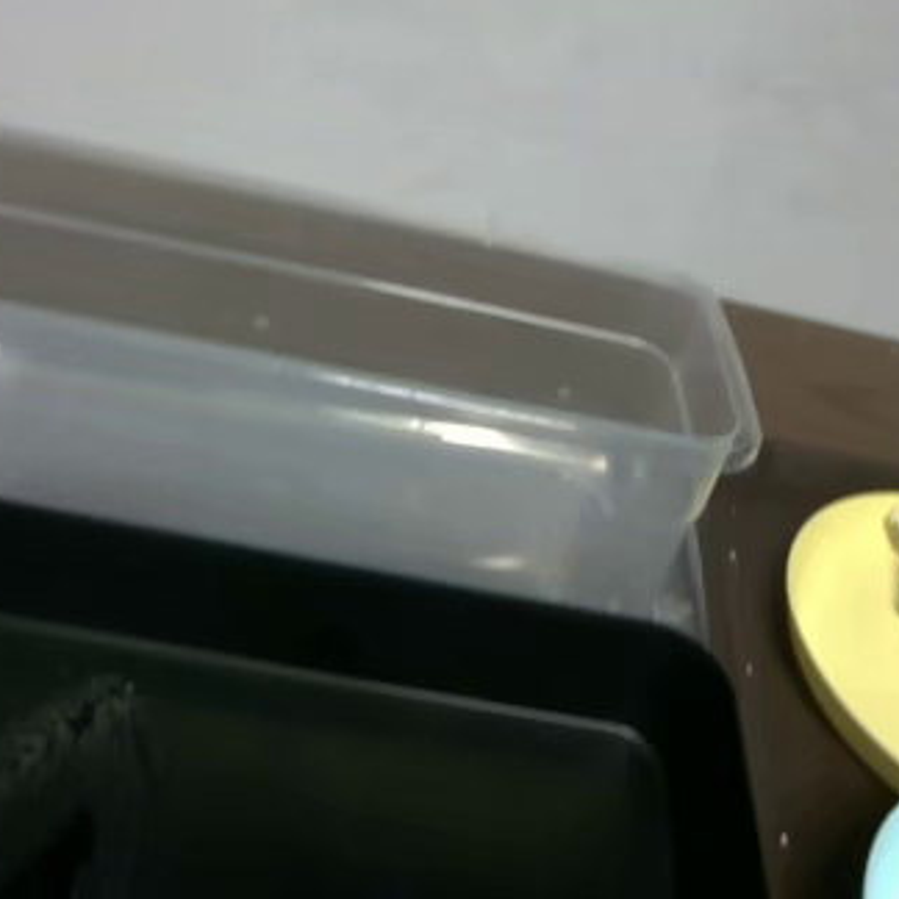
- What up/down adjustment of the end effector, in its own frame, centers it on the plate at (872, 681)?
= 16.5 cm down
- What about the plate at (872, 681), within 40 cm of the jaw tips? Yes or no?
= Yes
